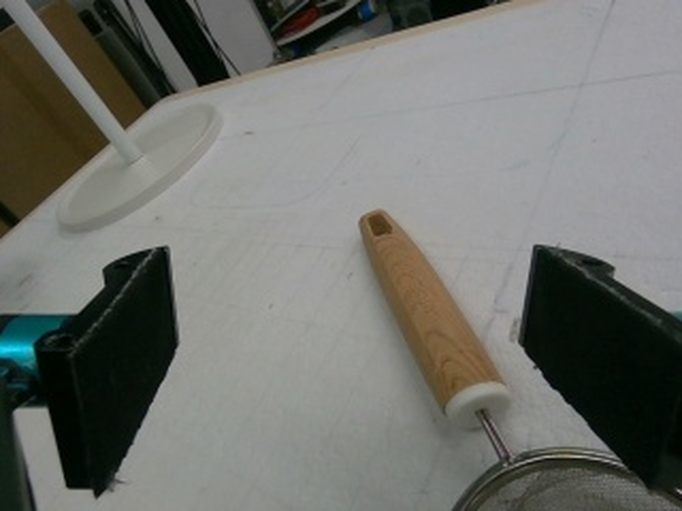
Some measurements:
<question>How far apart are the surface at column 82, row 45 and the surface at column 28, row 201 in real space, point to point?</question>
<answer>669mm</answer>
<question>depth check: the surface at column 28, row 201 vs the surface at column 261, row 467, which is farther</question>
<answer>The surface at column 28, row 201</answer>
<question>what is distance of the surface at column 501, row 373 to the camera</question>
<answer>164mm</answer>
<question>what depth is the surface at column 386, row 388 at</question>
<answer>178mm</answer>
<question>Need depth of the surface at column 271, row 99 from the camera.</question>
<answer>463mm</answer>
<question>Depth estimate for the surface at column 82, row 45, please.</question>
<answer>1780mm</answer>
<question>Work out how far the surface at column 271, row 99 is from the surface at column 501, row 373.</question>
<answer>380mm</answer>
